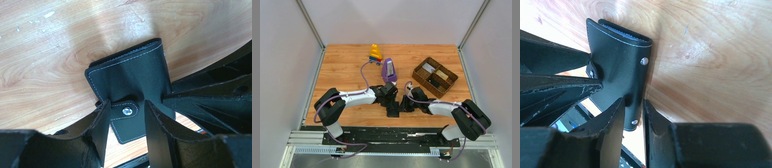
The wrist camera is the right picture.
For alignment with the card holder @ column 616, row 63, is a rightward move of the end effector required? Write 1 for yes and 0 for no.
Answer: 0
how far forward must the claw go to be level with the card holder @ column 616, row 63
[cm] No need to be exact. Tell me briefly.
Answer: 2 cm ahead.
